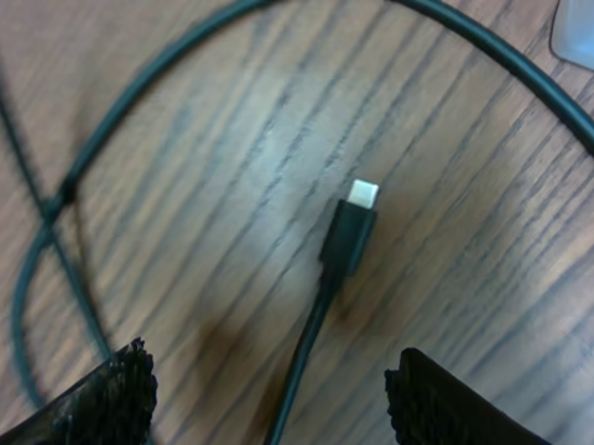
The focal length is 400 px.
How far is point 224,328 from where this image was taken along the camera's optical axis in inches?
5.14

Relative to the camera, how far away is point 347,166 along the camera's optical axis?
124 millimetres

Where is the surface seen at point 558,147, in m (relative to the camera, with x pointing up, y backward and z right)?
(0.022, -0.118, 0.075)

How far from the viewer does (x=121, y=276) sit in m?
0.133

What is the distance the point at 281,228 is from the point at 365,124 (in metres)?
0.041

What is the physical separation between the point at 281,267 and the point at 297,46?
0.070 m

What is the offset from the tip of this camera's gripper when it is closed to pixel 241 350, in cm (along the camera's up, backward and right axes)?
(-0.7, -3.5, -1.4)

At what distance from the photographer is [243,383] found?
0.131 m

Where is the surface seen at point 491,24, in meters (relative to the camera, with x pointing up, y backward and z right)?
(0.058, -0.118, 0.057)

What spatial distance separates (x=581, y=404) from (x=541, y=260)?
4.4cm

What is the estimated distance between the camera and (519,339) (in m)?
0.121

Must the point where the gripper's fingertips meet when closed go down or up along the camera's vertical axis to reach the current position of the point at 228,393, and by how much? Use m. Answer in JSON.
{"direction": "down", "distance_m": 0.022}

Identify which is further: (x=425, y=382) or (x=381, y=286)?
(x=381, y=286)

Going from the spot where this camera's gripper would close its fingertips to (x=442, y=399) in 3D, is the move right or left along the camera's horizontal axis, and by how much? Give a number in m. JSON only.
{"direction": "right", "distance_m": 0.030}

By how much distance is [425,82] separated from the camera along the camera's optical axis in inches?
4.77

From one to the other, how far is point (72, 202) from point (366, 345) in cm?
10.9

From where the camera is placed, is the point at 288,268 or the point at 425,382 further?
the point at 288,268

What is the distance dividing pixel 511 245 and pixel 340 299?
0.053 metres

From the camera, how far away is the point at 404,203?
123 millimetres

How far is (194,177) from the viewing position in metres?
0.129

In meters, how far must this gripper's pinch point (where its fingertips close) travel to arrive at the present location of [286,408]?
0.041

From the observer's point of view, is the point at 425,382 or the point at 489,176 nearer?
the point at 425,382

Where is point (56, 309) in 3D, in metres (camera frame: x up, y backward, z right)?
(-0.031, -0.136, -0.084)

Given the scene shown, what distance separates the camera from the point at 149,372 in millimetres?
88

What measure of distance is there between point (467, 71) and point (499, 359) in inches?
3.40
